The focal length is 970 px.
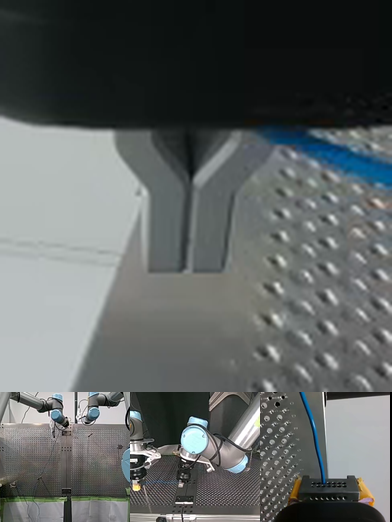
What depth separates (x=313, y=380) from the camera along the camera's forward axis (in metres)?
0.333

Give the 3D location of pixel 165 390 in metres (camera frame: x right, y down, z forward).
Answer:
(-0.010, 0.064, 0.322)

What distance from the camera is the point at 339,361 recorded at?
1.128ft

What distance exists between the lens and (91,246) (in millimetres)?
1567

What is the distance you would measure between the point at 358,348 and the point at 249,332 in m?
0.039

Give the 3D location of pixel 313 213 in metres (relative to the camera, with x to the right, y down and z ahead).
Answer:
(0.051, 0.008, 0.433)

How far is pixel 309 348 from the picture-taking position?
35.0 centimetres

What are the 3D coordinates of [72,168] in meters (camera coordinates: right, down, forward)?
(-0.192, -0.042, 1.503)

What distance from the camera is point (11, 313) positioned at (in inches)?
57.50

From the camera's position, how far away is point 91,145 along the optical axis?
1.479m

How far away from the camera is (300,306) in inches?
14.68

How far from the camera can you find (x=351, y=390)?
0.335 meters

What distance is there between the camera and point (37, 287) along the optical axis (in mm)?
1520
